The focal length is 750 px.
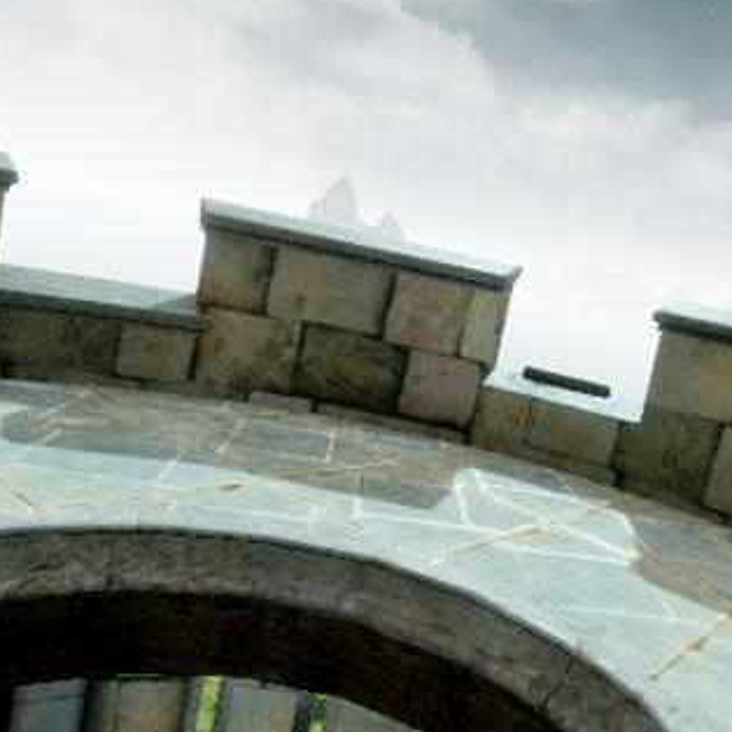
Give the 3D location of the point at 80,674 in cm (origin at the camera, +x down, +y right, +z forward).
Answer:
(132, -117, 350)

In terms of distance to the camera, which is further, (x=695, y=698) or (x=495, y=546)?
(x=495, y=546)

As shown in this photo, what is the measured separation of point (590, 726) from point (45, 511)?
251cm

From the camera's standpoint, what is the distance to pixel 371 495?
14.9 ft

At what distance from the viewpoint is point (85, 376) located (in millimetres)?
6031

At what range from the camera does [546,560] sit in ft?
12.8

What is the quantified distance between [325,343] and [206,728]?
1289 cm

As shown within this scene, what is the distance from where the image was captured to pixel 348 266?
615 cm

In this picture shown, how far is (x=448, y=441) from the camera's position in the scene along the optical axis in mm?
6180

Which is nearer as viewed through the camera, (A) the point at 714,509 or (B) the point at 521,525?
(B) the point at 521,525

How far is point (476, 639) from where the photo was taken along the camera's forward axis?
3.19 metres

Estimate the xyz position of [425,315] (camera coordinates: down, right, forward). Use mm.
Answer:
(-403, 520, 6081)

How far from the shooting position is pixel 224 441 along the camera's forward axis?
5164 mm

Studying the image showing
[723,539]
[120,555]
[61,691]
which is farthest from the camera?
[61,691]

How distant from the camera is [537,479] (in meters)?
5.48

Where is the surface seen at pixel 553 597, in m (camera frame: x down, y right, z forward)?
(1.11, 0.90, 3.45)

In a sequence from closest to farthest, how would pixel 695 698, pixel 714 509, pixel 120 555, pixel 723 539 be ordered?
1. pixel 695 698
2. pixel 120 555
3. pixel 723 539
4. pixel 714 509

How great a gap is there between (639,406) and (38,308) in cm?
456

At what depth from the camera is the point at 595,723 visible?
2.68 metres

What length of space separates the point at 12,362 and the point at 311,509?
2.81m

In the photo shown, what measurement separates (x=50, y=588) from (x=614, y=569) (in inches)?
105

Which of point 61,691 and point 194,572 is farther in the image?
point 61,691

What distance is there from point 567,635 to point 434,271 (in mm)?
3532
